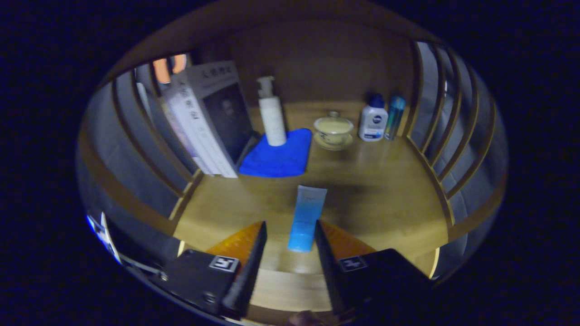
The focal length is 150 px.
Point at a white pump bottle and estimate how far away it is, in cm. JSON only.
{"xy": [272, 113], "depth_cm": 28.3}
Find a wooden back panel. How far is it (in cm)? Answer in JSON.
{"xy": [326, 67], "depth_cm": 23.0}
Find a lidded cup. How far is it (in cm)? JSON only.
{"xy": [333, 128], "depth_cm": 27.0}
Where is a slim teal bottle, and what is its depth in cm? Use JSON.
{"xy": [394, 117], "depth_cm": 26.8}
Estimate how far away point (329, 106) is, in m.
0.30
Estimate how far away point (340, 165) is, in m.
0.27
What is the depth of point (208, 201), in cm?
24.0
